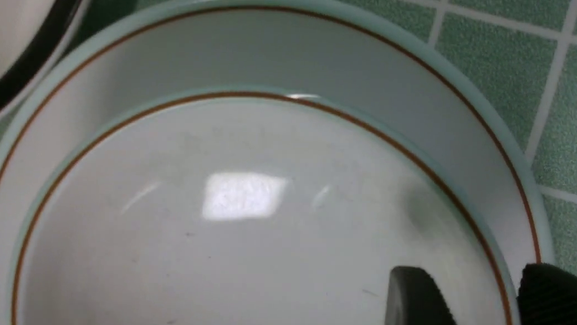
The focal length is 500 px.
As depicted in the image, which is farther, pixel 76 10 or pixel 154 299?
pixel 154 299

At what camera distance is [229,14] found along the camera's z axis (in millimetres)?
145

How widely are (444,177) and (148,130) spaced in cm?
8.9

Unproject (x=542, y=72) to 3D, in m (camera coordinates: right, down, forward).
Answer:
(0.078, -0.028, 0.158)

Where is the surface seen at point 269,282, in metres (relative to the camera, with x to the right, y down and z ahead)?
(-0.006, 0.039, 0.159)

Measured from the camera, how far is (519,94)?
0.16 metres

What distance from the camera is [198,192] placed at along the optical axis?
0.16 m

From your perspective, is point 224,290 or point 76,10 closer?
point 76,10

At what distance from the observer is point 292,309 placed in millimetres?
158

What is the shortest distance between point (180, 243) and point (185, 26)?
0.07m

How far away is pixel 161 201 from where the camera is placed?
163 millimetres

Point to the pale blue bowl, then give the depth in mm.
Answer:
[229,238], 159 mm

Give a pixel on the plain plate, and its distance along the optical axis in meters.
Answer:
(307, 55), 0.149 meters

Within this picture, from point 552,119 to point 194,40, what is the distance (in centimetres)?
11.2

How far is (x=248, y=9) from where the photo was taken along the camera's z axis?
14.5 centimetres

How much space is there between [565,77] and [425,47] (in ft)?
0.14

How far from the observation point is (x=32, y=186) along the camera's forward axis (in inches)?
5.98

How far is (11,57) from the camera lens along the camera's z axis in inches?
6.04
